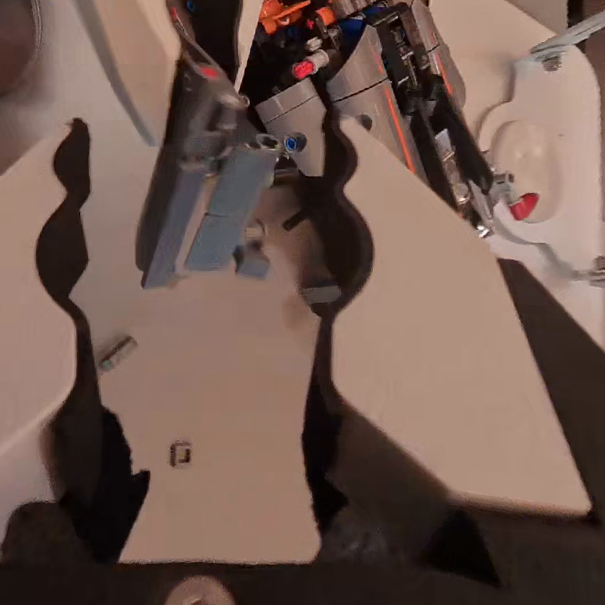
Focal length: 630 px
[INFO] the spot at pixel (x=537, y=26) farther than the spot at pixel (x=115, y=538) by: 182 millimeters
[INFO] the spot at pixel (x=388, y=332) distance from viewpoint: 85 millimeters
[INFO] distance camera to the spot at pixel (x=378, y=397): 77 millimeters
